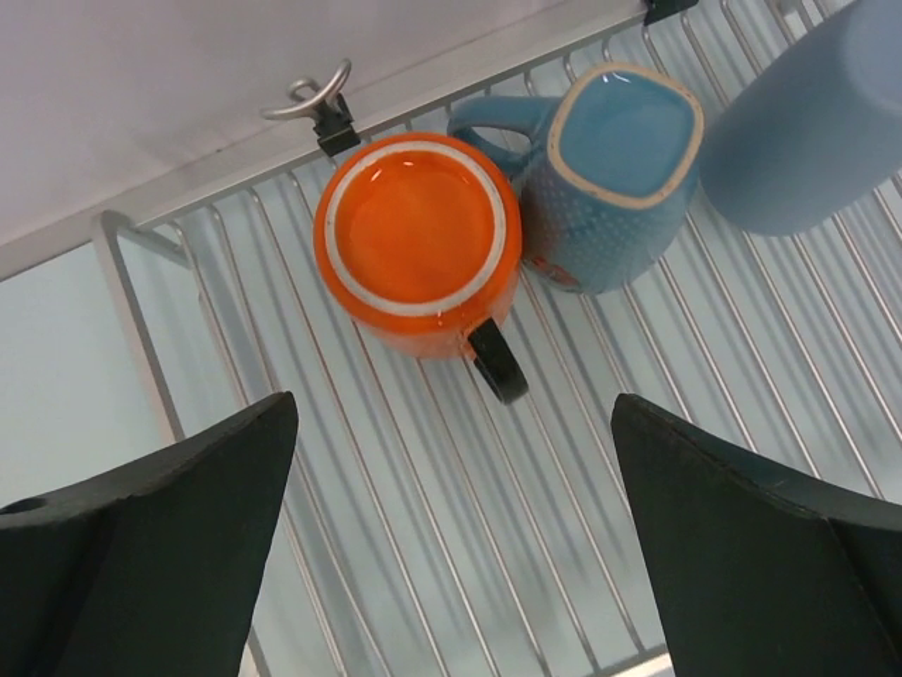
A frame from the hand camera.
<question>Seen from the wrist camera, if a straight sideways move brings the gripper against the clip at (317, 106), which side of the clip at (317, 106), right or left, stays untouched?
a. right b. left</question>
<answer>b</answer>
<question>If one arm comes in from the left edge of the photo and another from the right, which arm is farther from the light-blue cup at (818, 120), left or right?
a. left b. right</question>
<answer>a</answer>
<question>If the clip at (317, 106) were moved halfway toward the light-blue cup at (818, 120), would it then be right of the light-blue cup at (818, 120) in the camera's view?
a. no b. yes</question>
<answer>a</answer>
<question>After a pan to centre the teal-blue mug at (620, 161) that goes twice as far as needed, on which side of centre does the teal-blue mug at (620, 161) end up, left or right?
a. right b. left</question>
<answer>b</answer>
<question>From the camera's view, which way should the orange mug at (416, 240) be slid if it is meant to get closer to the teal-blue mug at (620, 161) sideways: left or right?
a. left b. right</question>
<answer>b</answer>
